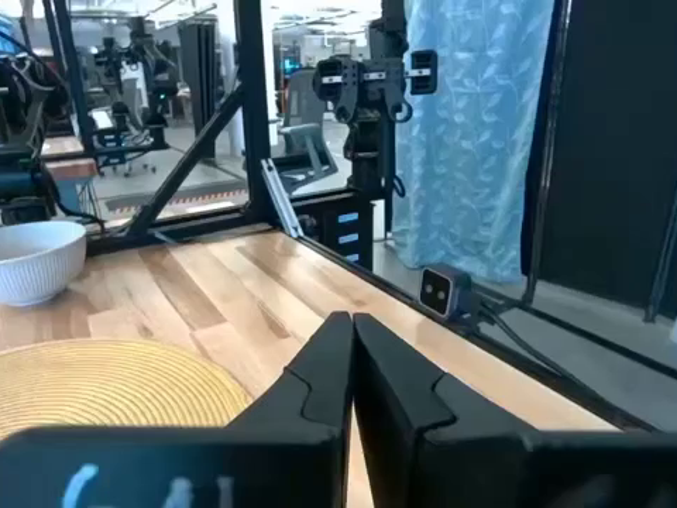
distance from the bowl at <17, 261> to the surface at <461, 401>?
[A] 0.573 m
[B] 0.372 m
[C] 0.241 m
[D] 0.883 m
A
checking depth order, the surface at <66, 419> or the bowl at <17, 261> nearer the camera?
[A] the surface at <66, 419>
[B] the bowl at <17, 261>
A
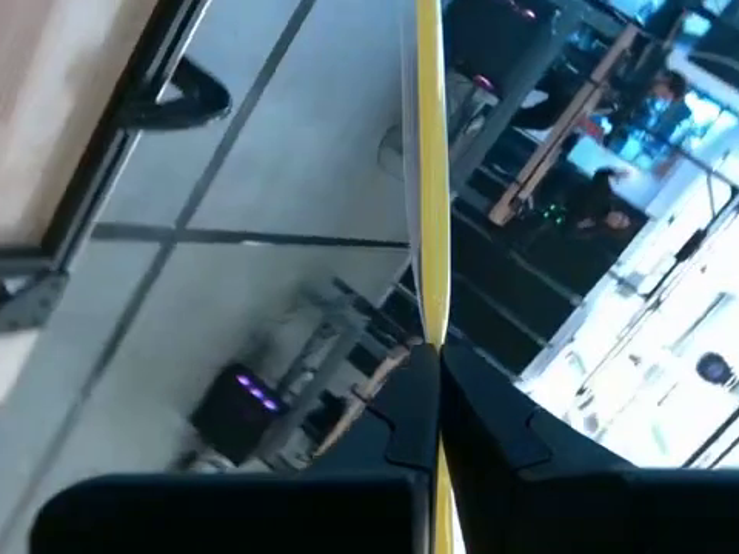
distance from the surface at <165, 243> to the surface at <46, 253>?
[A] 1.092 m
[B] 2.838 m
[C] 1.760 m
[D] 4.576 m
C
checking depth order, the surface at <46, 253> or the surface at <165, 243> nearer the camera?
[A] the surface at <46, 253>
[B] the surface at <165, 243>
A
